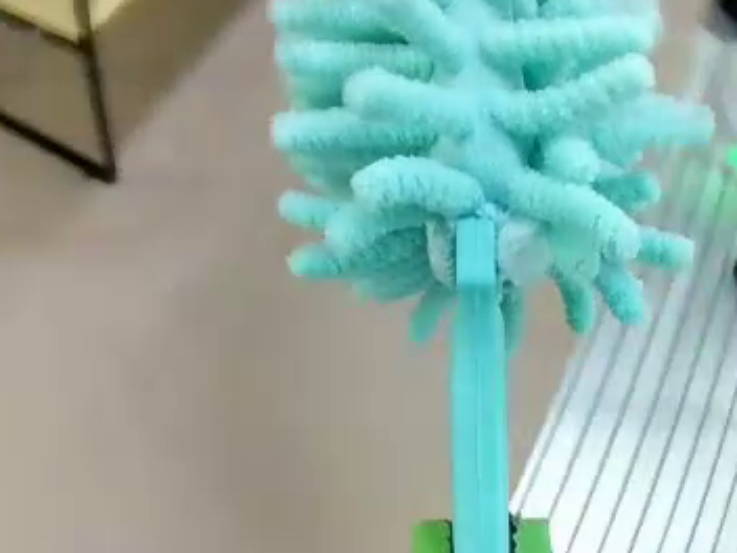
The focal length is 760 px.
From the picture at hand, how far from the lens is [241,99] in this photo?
619 mm

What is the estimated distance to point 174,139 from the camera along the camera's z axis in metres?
0.592

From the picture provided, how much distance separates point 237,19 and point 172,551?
0.452 metres

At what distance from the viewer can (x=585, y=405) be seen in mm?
723

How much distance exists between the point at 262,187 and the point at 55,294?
0.178 meters

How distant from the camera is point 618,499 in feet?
2.252

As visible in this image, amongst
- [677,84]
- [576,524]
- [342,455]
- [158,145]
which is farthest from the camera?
[677,84]

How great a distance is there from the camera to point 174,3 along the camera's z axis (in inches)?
25.68

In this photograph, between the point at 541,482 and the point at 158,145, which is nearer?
the point at 158,145

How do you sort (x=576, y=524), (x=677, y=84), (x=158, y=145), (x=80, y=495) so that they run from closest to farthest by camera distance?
(x=80, y=495) < (x=158, y=145) < (x=576, y=524) < (x=677, y=84)

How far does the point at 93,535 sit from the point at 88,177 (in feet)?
0.887

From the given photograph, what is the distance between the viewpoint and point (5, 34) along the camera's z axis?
1.994 feet

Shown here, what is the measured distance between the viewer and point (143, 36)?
629 mm

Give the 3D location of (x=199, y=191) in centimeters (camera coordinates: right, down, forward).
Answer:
(-13.0, -6.7, 57.7)

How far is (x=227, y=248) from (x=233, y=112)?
12.6 cm

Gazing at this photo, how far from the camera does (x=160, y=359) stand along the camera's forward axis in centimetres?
51.6

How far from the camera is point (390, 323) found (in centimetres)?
56.1

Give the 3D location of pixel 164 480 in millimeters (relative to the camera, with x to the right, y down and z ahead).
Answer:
(-137, 133, 481)

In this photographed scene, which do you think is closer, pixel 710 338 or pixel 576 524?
pixel 576 524

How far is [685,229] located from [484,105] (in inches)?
31.44

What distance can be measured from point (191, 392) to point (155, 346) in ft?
0.139

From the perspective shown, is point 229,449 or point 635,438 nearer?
point 229,449

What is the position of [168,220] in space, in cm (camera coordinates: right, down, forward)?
(-15.1, -4.4, 56.2)
